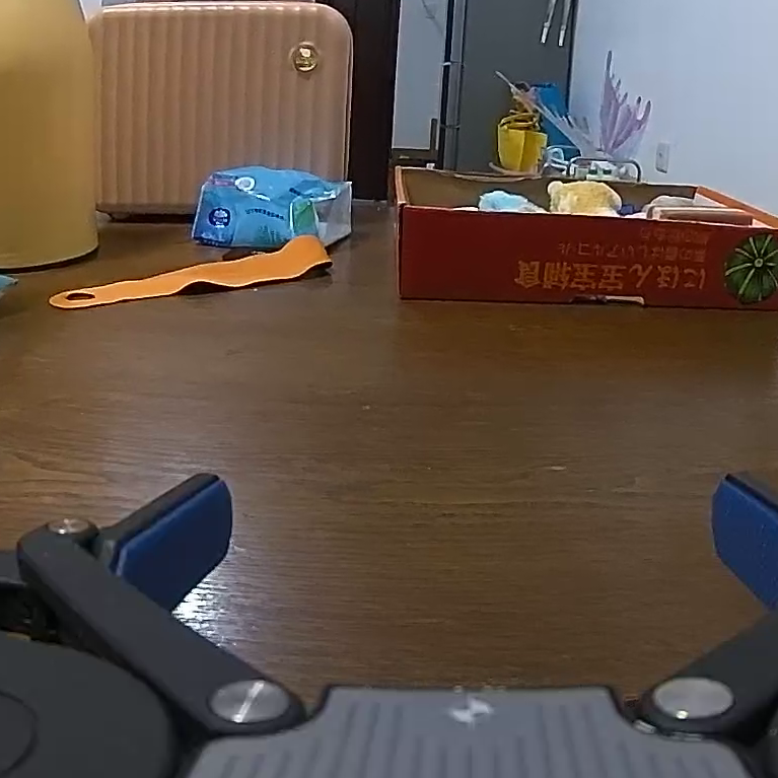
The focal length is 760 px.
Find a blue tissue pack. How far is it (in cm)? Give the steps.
Pixel: (266, 207)
Edge pixels: (197, 204), (350, 215)
Size in the image = sqrt((350 - 197)^2 + (215 - 204)^2) = 153 px
True size: about 14.6 cm
Depth = focal length * true size / size in the image = 760 * 14.6 / 153 = 72.5 cm
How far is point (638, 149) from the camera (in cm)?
244.0
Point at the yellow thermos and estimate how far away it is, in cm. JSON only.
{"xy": [17, 93], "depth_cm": 52.5}
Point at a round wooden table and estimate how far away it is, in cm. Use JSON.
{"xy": [478, 419], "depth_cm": 37.7}
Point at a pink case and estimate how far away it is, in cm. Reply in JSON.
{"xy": [219, 105], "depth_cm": 73.8}
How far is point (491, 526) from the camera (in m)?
0.285
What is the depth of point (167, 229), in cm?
73.3
